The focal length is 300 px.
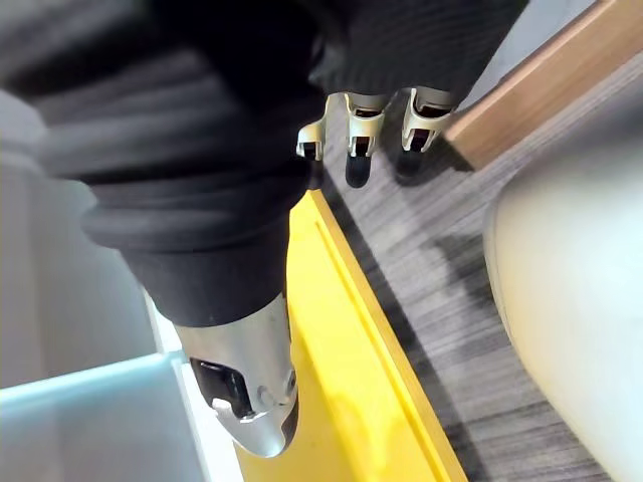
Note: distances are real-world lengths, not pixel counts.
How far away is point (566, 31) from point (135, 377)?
1.182 metres

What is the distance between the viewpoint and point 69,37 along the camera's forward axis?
38 mm

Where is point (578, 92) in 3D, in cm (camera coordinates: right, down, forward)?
(40.4, -24.4, 45.9)

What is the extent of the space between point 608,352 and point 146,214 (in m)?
0.123

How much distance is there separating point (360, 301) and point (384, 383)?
0.133m

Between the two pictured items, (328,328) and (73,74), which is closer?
(73,74)

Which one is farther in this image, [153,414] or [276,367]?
[153,414]

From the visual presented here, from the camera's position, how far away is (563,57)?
0.365 m

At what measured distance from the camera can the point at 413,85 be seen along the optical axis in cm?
7.9

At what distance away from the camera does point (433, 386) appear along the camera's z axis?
0.624 m

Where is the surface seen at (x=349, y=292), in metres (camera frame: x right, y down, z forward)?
(0.062, 0.071, 0.532)

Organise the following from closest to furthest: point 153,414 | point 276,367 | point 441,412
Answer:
point 276,367
point 441,412
point 153,414

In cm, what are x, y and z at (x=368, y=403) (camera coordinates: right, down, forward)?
(8.8, 24.7, 49.5)

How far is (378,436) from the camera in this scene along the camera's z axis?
1.590ft

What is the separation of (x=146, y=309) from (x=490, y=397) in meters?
1.044

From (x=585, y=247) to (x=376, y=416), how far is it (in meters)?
0.475

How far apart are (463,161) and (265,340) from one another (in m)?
0.634

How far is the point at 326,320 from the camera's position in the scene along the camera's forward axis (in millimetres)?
551

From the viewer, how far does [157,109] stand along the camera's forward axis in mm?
44

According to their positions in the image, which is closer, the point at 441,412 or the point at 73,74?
the point at 73,74

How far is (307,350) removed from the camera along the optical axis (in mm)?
578

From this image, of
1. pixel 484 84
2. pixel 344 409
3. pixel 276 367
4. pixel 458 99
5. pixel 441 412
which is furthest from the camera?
pixel 441 412

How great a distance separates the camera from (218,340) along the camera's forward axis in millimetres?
62
